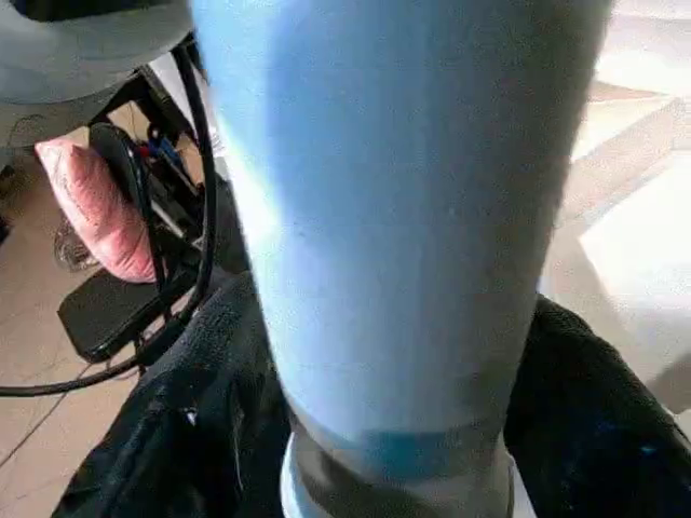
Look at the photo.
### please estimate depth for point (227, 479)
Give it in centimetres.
~6.5 cm

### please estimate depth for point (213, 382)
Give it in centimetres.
~6.5 cm

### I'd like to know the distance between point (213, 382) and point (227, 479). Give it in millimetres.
~15 mm

